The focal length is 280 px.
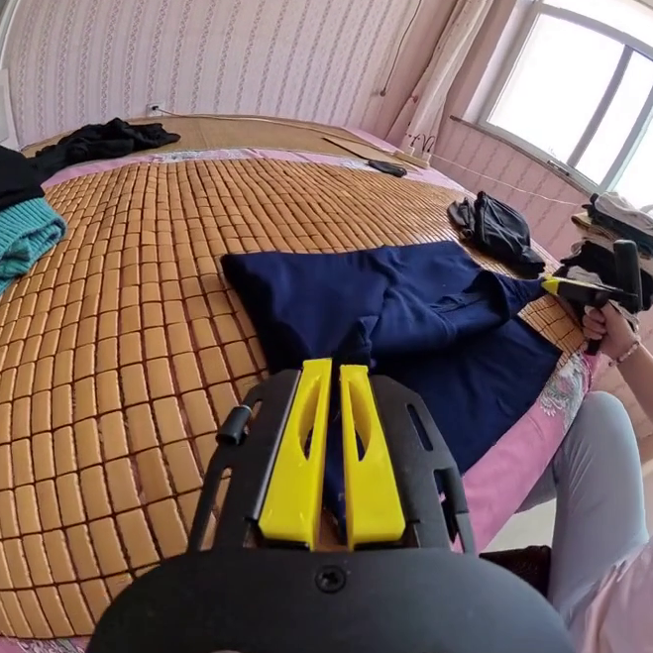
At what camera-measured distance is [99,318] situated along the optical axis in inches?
9.65

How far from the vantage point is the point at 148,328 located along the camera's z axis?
255 millimetres

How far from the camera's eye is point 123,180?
1.583 ft

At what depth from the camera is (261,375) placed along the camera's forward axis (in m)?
0.252

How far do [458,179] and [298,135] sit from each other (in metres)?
1.303

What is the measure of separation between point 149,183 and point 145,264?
315 mm

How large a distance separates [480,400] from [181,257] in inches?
16.67

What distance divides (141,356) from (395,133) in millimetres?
2423

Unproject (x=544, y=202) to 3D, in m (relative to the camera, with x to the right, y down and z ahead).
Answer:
(1.329, -0.817, 1.327)

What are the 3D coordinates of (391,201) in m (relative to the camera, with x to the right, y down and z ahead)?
(0.178, -0.353, 0.732)

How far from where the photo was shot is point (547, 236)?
1.363 m

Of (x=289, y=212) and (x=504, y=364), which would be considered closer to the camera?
(x=504, y=364)

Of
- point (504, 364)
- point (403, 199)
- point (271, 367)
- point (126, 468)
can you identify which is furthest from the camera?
point (403, 199)

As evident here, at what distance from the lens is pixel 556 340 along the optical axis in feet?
1.533

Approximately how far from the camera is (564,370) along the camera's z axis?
41.1cm

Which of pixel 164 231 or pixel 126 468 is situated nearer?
pixel 126 468

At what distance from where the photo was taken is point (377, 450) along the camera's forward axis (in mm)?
76

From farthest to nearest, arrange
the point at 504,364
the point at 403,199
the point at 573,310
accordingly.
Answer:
1. the point at 403,199
2. the point at 573,310
3. the point at 504,364

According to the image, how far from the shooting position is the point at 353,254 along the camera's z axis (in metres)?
0.434

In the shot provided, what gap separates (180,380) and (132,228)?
0.978 ft

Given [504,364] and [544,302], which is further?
[544,302]

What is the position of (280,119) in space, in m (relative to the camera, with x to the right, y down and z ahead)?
(-0.296, -1.305, 1.490)

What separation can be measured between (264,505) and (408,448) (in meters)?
0.045
